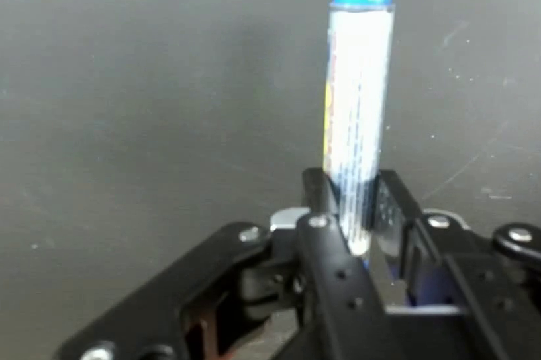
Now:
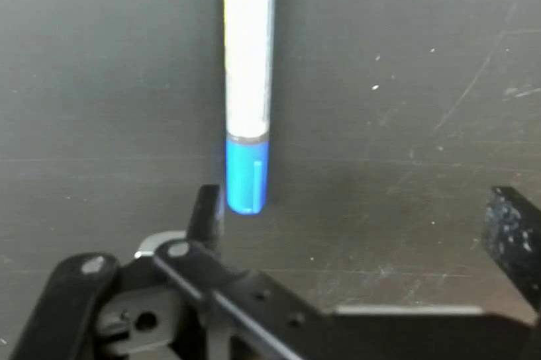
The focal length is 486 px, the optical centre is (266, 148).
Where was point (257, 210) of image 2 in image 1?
moved
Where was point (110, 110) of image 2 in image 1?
[162, 98]
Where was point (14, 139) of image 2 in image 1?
[76, 96]
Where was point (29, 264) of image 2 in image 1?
[43, 204]
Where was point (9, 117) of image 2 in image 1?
[80, 77]
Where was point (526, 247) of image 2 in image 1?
on the gripper
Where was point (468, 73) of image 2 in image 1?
[456, 164]
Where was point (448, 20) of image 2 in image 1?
[452, 117]
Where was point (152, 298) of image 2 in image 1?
on the gripper
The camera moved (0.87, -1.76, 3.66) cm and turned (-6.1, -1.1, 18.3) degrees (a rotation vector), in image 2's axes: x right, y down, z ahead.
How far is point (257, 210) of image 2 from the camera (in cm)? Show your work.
Same point in image 1: it moved, so can't triangulate
Estimated depth ≈ 22.5 cm
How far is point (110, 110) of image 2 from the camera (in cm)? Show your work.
Same point in image 1: (162, 98)
Lens distortion: small
Without the rotation = (162, 98) rotated by (6.1, 1.1, -18.3) degrees = (152, 80)
Parallax in x = 152 - 110 = 42 px
Pixels from centre = 152 - 266 = -114 px
Depth = (focal length * move right - pixels from centre * move ahead) / parallax = (486 * 0.87 - (-114) * 3.66) / 42 = (422.82 - (-417.24)) / 42 = 840.06 / 42 = 20.0 cm
